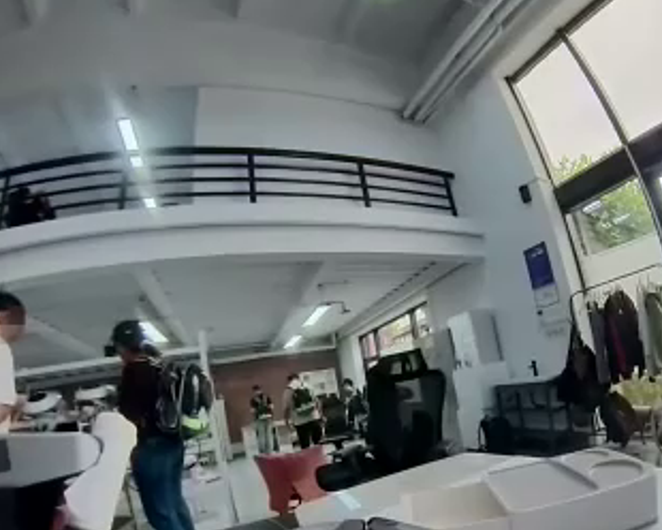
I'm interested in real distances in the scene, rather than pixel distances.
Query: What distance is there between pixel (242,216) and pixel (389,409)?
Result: Looks like 7.1 feet.
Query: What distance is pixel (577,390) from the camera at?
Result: Its depth is about 7.7 feet.
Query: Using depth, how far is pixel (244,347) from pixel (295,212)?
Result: Around 10.3 feet.
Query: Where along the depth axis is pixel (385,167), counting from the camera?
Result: Maybe 13.8 feet.
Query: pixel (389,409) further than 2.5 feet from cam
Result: Yes
